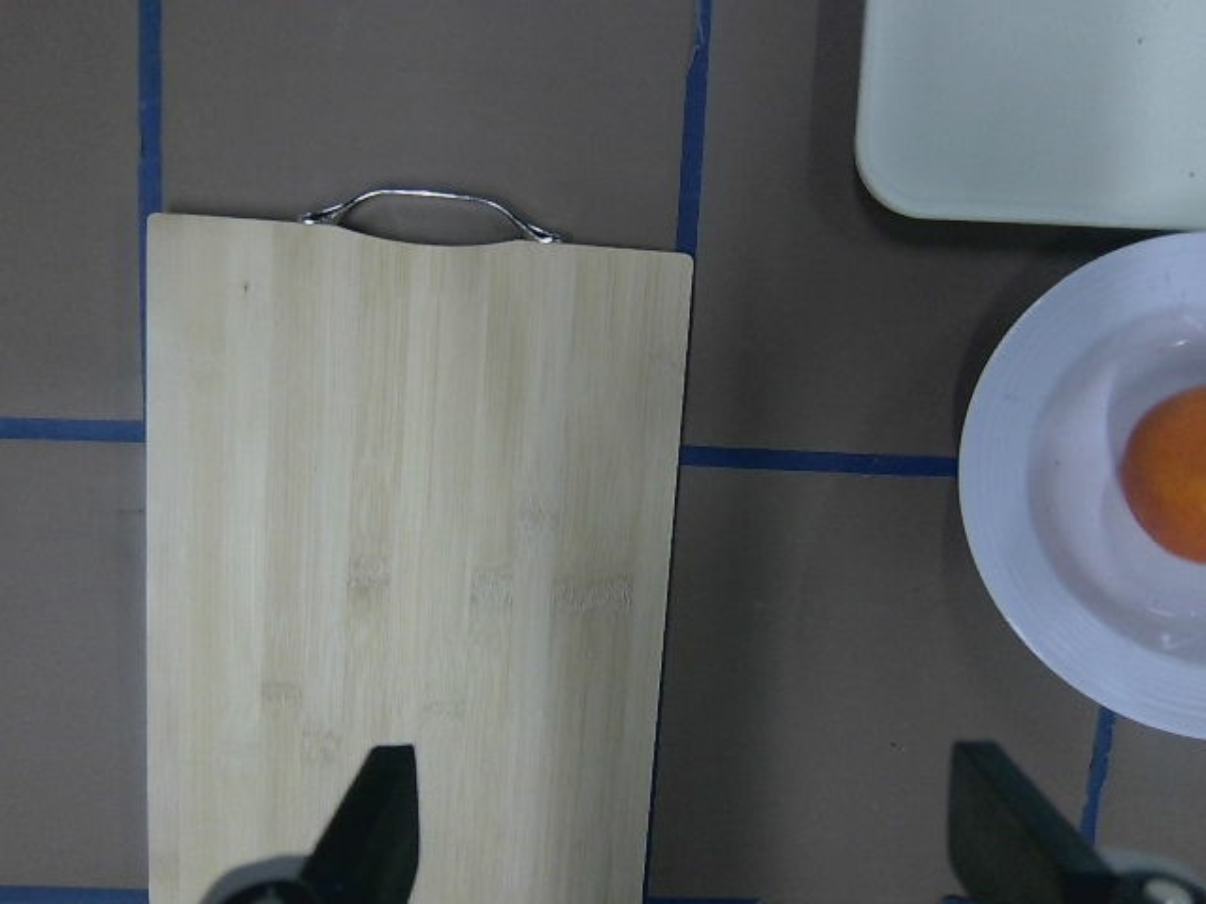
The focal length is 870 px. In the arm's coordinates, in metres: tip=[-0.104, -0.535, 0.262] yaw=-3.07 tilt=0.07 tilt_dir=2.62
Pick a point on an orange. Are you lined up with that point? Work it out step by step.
Orange: pixel (1165, 447)
Spot straight below the gripper: (604, 502)
Gap right in the image ≈ 0.259 m
Gap up in the image ≈ 0.023 m
Image right, in the arm's axes = (cos(yaw), sin(yaw)) = (cos(-3.07), sin(-3.07)) = (-0.997, -0.072)
Image up, in the arm's axes = (-sin(yaw), cos(yaw)) = (0.072, -0.997)
Move = gap right × image right + gap up × image up = 0.259 × (-0.997, -0.072) + 0.023 × (0.072, -0.997) = (-0.257, -0.042) m
Target = tip + move = (-0.104, -0.535) + (-0.257, -0.042) = (-0.361, -0.577) m
Distance to move = √((-0.257)² + (-0.042)²) = 0.260 m
Lined up (within 0.02 m)? 0.260 ≥ 0.02, so no
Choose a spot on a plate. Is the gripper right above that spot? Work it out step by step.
Plate: pixel (1107, 607)
Spot straight below the gripper: (604, 502)
Gap right in the image ≈ 0.251 m
Gap up in the image ≈ -0.061 m
Image right, in the arm's axes = (cos(yaw), sin(yaw)) = (cos(-3.07), sin(-3.07)) = (-0.997, -0.072)
Image up, in the arm's axes = (-sin(yaw), cos(yaw)) = (0.072, -0.997)
Move = gap right × image right + gap up × image up = 0.251 × (-0.997, -0.072) + (-0.061) × (0.072, -0.997) = (-0.255, 0.043) m
Target = tip + move = (-0.104, -0.535) + (-0.255, 0.043) = (-0.359, -0.492) m
Distance to move = √((-0.255)² + 0.043²) = 0.259 m
Lined up (within 0.02 m)? 0.259 ≥ 0.02, so no
